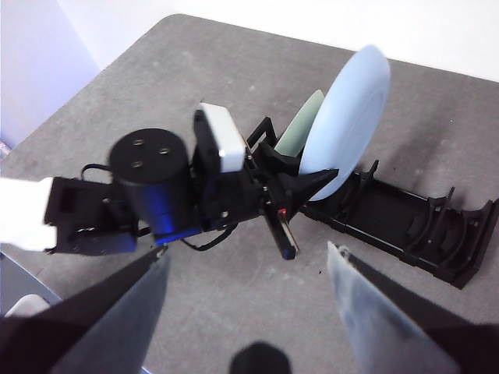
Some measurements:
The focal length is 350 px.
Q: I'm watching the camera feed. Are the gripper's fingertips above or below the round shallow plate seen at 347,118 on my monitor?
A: below
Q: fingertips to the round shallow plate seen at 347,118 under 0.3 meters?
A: yes
